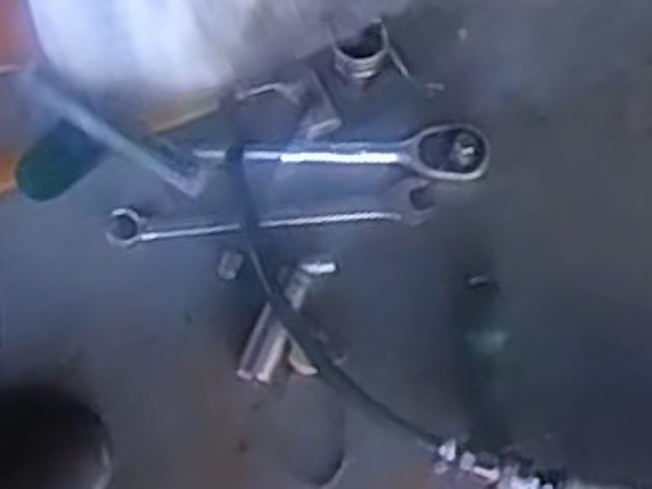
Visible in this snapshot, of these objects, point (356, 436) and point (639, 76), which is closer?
point (356, 436)

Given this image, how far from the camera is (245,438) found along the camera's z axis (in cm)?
78.5

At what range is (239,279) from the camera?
2.670 feet

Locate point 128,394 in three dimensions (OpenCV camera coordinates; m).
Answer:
(-0.131, 0.099, 0.800)

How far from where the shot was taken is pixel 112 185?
845 mm

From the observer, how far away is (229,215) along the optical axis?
83.7cm

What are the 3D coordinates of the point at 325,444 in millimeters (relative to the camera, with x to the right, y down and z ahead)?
(-1, 128, 771)

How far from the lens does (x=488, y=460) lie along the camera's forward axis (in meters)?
0.74

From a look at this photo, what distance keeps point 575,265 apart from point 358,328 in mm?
151

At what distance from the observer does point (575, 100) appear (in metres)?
0.87

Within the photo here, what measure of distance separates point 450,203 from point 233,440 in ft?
0.72

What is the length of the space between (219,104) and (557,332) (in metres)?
0.29

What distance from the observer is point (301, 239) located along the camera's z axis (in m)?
0.83

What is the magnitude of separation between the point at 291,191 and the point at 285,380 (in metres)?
0.14

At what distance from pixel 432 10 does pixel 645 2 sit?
16.1 centimetres

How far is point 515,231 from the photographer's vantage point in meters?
0.82

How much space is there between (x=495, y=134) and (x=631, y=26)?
0.452 feet

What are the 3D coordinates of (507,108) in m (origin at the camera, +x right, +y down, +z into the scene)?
(0.134, -0.100, 0.873)

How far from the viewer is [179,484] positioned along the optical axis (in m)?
0.78

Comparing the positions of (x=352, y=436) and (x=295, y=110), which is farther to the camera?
(x=295, y=110)
